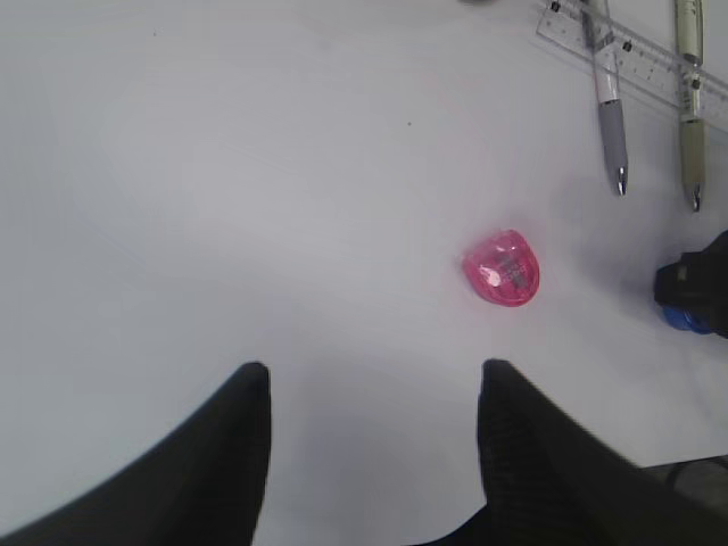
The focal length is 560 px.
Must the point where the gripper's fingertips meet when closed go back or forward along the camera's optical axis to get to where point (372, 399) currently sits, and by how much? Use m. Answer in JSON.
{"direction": "forward", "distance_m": 0.199}

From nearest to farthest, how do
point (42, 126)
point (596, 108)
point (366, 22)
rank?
point (42, 126)
point (366, 22)
point (596, 108)

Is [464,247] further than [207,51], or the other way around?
[464,247]

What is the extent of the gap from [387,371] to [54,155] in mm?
211

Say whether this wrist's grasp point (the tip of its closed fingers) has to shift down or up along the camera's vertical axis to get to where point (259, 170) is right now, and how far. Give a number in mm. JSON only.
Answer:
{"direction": "up", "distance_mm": 78}

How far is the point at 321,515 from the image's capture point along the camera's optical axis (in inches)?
12.42

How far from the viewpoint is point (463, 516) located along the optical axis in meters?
0.330

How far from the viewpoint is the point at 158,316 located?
29.8 centimetres

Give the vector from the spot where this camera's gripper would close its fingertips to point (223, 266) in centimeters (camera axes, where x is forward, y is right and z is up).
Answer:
(18.3, -7.9, 2.5)

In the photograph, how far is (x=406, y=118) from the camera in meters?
0.320

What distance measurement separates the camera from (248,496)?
0.102 m

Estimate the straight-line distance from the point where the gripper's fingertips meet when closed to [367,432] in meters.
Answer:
0.211

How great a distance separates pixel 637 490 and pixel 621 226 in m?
0.302

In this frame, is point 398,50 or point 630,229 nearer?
point 398,50

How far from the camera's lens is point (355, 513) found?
31.9cm

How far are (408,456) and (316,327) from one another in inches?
3.65

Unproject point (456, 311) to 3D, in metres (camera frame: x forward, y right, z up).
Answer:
(0.327, 0.053, -0.033)

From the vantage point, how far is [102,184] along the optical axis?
0.292m

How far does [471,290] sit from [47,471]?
0.246m

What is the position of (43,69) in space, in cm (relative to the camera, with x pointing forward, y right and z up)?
(28.7, -16.3, 9.4)

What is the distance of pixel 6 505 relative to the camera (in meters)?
0.287

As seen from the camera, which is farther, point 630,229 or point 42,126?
point 630,229

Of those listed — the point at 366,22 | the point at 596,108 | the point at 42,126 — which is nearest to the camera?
the point at 42,126

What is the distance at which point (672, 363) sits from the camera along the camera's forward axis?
1.154 ft

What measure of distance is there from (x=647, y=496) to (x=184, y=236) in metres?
0.267

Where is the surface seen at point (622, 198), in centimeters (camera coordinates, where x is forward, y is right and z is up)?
(34.4, 15.7, 3.4)

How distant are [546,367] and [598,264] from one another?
0.231ft
